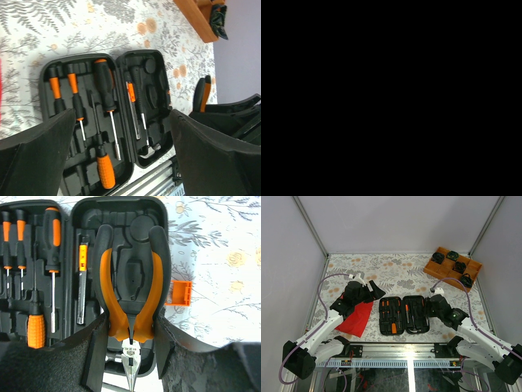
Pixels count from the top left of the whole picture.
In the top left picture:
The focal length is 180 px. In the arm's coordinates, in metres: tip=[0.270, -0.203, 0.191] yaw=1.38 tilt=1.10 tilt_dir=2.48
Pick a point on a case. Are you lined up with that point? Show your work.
Case: pixel (154, 96)
Spot straight below the gripper: (54, 105)
Error right in the image: about 0.237 m
Error up in the image: about 0.015 m
Image right, in the arm's axes = (cos(yaw), sin(yaw)) = (cos(1.38), sin(1.38)) = (0.190, 0.982)
Image up, in the arm's axes = (-sin(yaw), cos(yaw)) = (-0.982, 0.190)
Move = error right * image right + error up * image up = 0.237 * (0.190, 0.982) + 0.015 * (-0.982, 0.190) = (0.030, 0.236) m
Target = tip + move = (0.270, -0.203) + (0.030, 0.236) = (0.300, 0.033) m
Length of the move = sqrt(0.030^2 + 0.236^2) = 0.238 m
Lined up (within 0.02 m)? 0.238 >= 0.02, so no
